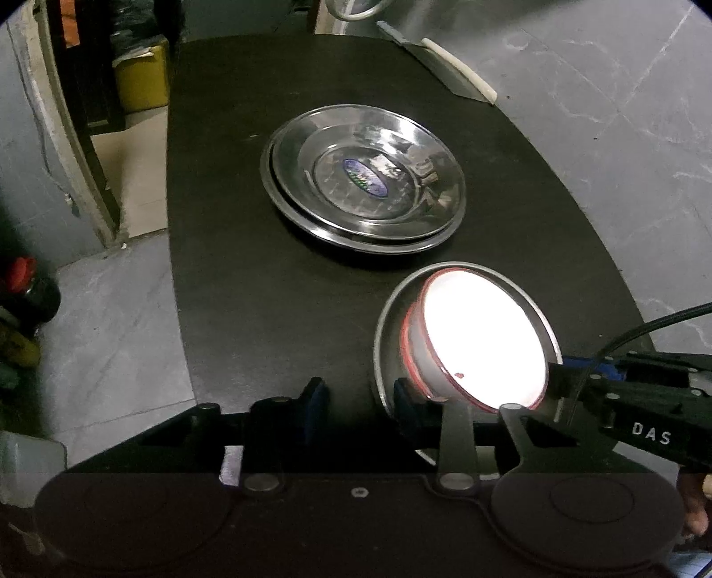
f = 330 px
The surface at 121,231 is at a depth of 97.7cm.
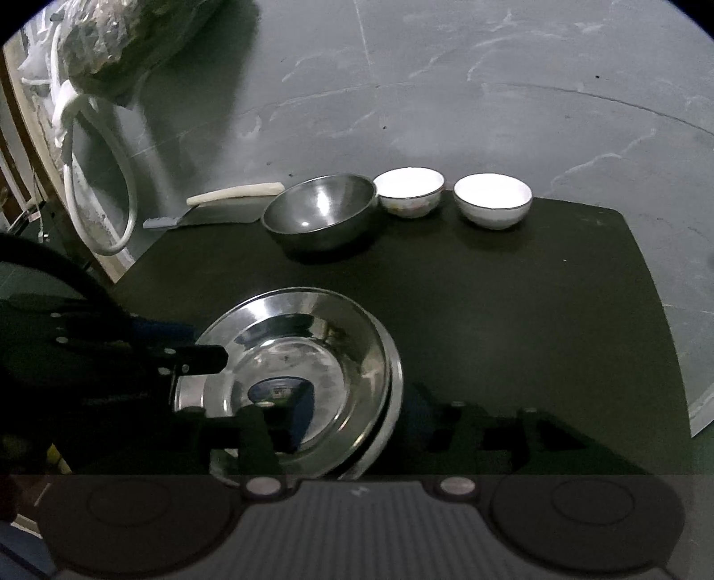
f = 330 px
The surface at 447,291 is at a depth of 27.9cm.
